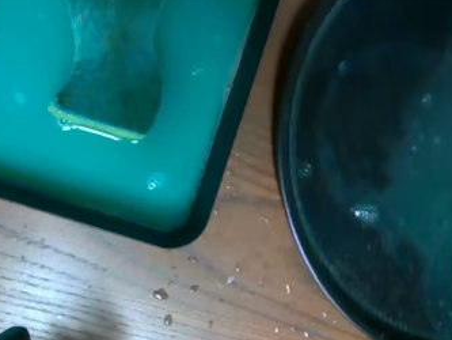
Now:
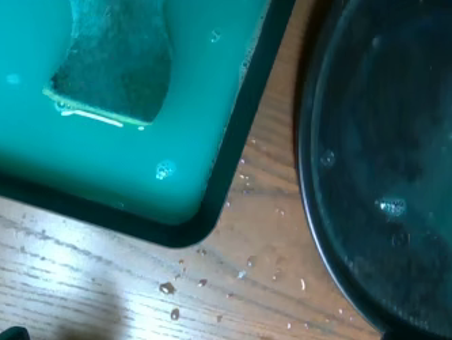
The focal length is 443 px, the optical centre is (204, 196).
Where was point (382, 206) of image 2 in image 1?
[356, 213]
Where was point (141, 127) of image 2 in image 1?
[135, 140]
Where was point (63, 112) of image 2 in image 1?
[64, 127]
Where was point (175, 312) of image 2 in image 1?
[168, 317]
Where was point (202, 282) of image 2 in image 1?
[194, 288]
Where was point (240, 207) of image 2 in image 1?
[227, 215]
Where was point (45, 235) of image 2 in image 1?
[44, 244]
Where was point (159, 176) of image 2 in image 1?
[150, 186]
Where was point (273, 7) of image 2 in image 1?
[251, 36]
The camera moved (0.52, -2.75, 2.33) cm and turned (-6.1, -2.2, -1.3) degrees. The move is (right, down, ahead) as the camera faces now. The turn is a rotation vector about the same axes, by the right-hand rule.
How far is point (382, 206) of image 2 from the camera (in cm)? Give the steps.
Same point in image 1: (356, 213)
Lens distortion: small
Without the rotation = (356, 213) rotated by (6.1, 2.2, 1.3) degrees = (376, 169)
Disparity in y = 169 - 206 = -37 px
Pixels from centre = 169 - 196 = -27 px
Depth = (focal length · move down - pixels from centre · move ahead) / disparity = (443 · (-2.75) - (-27) · 2.33) / (-37) = (-1218.25 - (-62.91)) / (-37) = -1155.34 / (-37) = 31.2 cm
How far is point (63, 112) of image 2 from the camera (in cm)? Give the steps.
Same point in image 1: (64, 127)
Lens distortion: small
Without the rotation = (64, 127) rotated by (6.1, 2.2, 1.3) degrees = (82, 76)
Disparity in y = 76 - 112 = -36 px
Pixels from centre = 76 - 196 = -120 px
Depth = (focal length · move down - pixels from centre · move ahead) / disparity = (443 · (-2.75) - (-120) · 2.33) / (-36) = (-1218.25 - (-279.6)) / (-36) = -938.65 / (-36) = 26.1 cm
